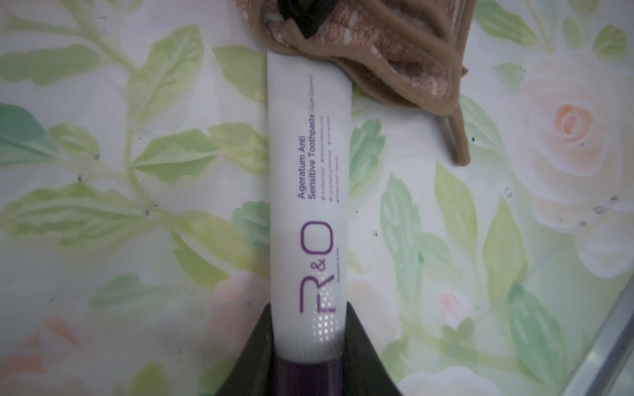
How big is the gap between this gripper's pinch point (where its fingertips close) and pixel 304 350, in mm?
19

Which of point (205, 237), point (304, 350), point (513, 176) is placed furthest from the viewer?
point (513, 176)

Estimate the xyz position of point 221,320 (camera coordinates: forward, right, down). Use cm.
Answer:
(9.2, -3.8, 4.9)

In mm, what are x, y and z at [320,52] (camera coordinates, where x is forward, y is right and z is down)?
(103, 4, -61)

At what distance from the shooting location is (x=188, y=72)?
0.109 m

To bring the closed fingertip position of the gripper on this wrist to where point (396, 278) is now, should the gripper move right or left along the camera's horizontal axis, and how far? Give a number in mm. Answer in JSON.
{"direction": "right", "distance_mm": 40}

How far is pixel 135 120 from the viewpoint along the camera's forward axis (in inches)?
4.03

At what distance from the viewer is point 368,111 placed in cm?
11.8

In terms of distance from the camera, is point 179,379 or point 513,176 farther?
point 513,176

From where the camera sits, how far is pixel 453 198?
0.117 metres

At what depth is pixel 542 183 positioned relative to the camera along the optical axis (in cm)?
12.7

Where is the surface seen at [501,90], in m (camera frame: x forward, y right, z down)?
(0.134, 0.115, -0.059)

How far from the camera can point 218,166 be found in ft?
0.337

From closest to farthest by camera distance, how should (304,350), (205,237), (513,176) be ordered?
(304,350), (205,237), (513,176)

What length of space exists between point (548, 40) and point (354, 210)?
176 mm

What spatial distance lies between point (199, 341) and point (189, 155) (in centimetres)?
7.4

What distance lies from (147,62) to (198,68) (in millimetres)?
24

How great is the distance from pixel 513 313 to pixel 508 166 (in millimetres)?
73

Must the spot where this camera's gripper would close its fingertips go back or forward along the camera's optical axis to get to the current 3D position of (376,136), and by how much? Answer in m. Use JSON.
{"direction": "forward", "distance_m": 0.021}

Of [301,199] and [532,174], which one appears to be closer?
[301,199]

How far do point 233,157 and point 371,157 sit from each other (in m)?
0.068

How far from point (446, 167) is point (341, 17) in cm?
8.7

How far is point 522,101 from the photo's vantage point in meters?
0.135

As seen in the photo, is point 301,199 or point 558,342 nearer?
point 301,199

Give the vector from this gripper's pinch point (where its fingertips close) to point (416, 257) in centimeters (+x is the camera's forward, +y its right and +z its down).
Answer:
(1.3, 5.1, -2.1)

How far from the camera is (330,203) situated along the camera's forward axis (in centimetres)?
9.2

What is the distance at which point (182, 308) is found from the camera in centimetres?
9.2
